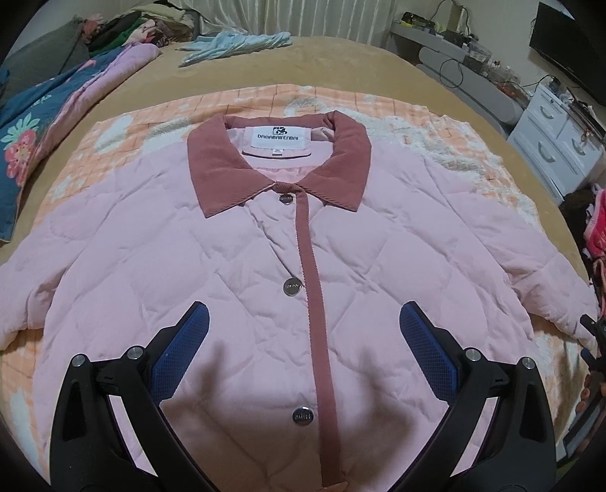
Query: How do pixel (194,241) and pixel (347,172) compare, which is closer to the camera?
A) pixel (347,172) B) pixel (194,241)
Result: B
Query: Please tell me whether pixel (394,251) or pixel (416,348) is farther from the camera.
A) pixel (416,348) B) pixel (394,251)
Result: B
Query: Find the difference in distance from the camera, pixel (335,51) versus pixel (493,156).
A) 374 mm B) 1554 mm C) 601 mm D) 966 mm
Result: A
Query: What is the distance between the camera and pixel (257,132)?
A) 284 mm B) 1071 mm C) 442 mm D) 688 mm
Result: A
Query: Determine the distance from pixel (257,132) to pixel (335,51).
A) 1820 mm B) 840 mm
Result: B
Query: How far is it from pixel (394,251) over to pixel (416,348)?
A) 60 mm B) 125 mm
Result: B
